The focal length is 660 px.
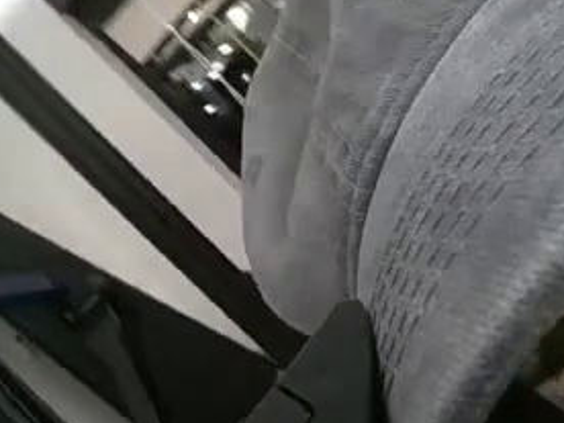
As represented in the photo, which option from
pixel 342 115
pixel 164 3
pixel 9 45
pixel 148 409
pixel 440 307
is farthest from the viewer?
pixel 164 3

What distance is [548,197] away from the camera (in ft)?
0.23

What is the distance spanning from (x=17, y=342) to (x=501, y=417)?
11.066ft

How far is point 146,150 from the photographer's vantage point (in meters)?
3.98

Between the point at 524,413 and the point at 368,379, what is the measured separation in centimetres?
1.8

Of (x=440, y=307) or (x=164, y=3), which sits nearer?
(x=440, y=307)

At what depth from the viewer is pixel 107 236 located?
365.5 cm

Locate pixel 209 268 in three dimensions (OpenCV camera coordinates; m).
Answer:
(-0.074, 0.060, 0.693)

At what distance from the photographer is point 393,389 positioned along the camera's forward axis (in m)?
0.08

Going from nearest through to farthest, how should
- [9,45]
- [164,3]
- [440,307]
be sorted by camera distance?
[440,307] → [9,45] → [164,3]

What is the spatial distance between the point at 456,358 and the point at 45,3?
438.7 centimetres

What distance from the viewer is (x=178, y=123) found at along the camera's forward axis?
4228mm

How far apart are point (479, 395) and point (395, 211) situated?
0.108ft

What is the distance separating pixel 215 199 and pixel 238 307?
344.5 cm

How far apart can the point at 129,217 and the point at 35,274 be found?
23.8 centimetres

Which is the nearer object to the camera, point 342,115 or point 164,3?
point 342,115

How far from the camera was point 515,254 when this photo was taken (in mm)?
70

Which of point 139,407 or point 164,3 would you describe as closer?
point 139,407

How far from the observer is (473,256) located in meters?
0.08

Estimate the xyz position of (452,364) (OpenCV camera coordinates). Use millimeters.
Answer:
(19, 17, 70)

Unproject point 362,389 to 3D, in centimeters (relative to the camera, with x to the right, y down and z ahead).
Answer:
(0.9, 2.0, 7.3)

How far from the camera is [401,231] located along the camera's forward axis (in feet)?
0.30

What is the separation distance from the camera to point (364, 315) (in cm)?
9.5
